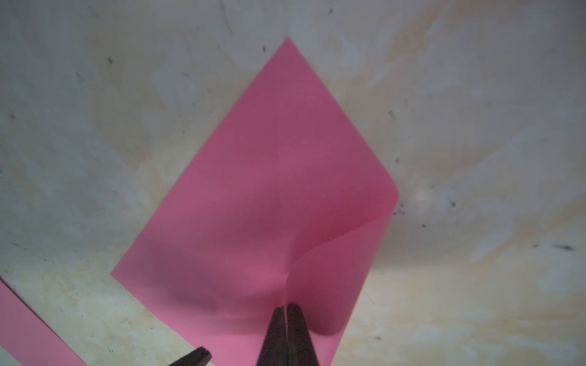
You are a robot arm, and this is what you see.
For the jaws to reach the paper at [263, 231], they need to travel one centimetre to the left, three centimetres up and two centimetres forward.
